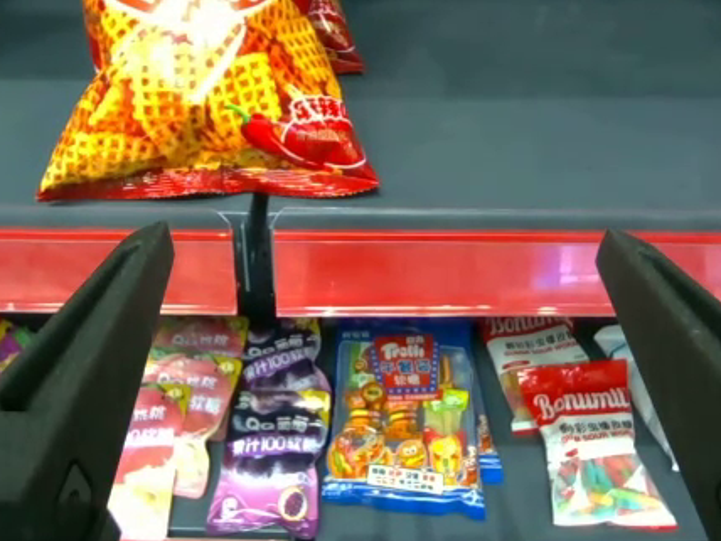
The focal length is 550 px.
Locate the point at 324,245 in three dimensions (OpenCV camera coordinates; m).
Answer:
(-0.017, -0.012, 0.252)

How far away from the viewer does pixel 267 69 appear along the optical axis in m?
0.23

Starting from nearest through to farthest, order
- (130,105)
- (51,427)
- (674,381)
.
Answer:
(51,427)
(674,381)
(130,105)

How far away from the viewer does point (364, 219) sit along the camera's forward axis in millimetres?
251

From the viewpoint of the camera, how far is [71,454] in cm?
7.4

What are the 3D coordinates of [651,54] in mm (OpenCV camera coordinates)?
(197, -147, 375)

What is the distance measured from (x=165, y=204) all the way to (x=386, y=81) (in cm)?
16.2

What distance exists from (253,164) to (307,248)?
0.04 m

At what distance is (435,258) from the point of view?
25.7cm

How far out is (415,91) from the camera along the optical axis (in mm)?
328

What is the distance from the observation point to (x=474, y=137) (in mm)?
298

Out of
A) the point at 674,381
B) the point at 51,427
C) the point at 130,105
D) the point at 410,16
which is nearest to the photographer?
the point at 51,427

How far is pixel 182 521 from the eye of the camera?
507 millimetres

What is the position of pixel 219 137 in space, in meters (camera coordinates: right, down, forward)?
(-0.059, -0.056, 0.230)

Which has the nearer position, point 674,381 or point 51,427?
point 51,427

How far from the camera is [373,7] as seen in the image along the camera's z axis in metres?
0.41

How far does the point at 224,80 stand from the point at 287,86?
0.084 feet

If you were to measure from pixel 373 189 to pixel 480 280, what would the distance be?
0.07 metres

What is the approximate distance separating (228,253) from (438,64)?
0.20 m

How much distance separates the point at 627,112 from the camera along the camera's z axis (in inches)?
12.70

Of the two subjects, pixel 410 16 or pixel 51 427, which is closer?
pixel 51 427

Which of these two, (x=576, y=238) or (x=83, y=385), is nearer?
(x=83, y=385)

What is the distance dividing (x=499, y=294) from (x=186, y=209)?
15.2cm
